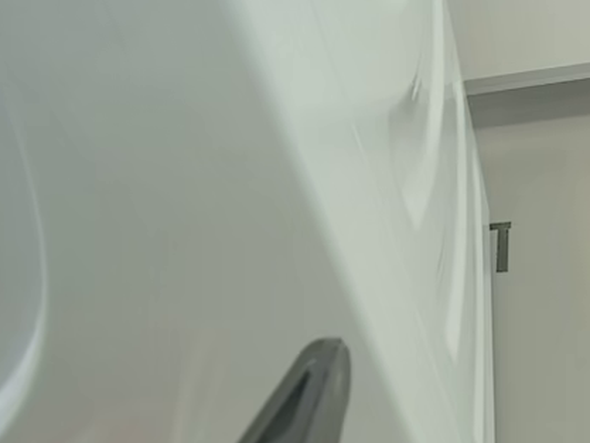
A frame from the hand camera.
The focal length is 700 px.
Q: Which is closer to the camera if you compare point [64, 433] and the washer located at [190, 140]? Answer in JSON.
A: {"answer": "washer located at [190, 140]"}
